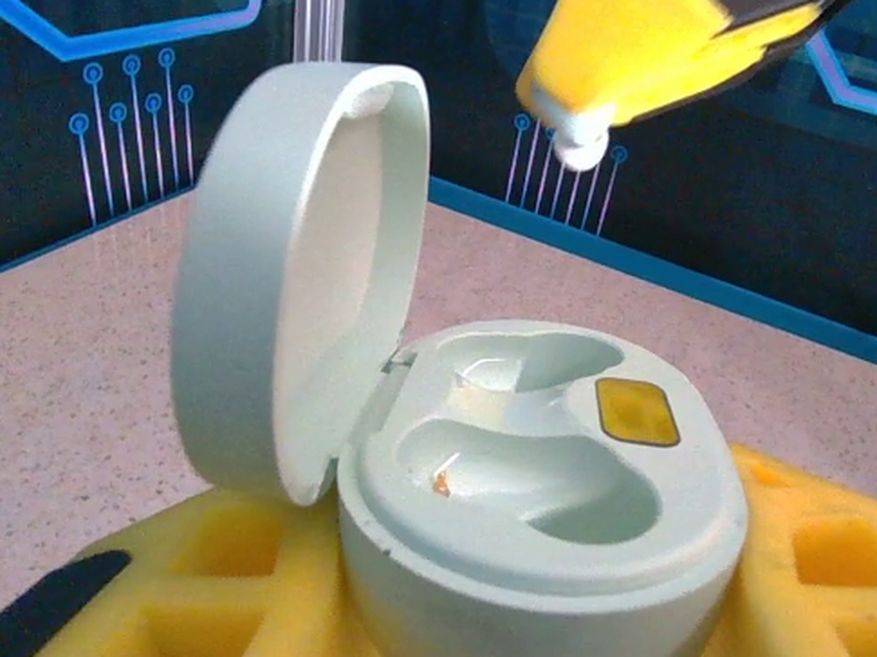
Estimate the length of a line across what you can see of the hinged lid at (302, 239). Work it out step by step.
Actual span: about 3.7 cm
Opposite edges: (259, 491), (333, 63)
Span in pixels = sqrt((333 - 259)^2 + (491 - 63)^2) = 434 px
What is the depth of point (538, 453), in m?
0.071
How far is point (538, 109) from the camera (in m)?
0.162
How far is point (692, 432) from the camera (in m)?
0.074
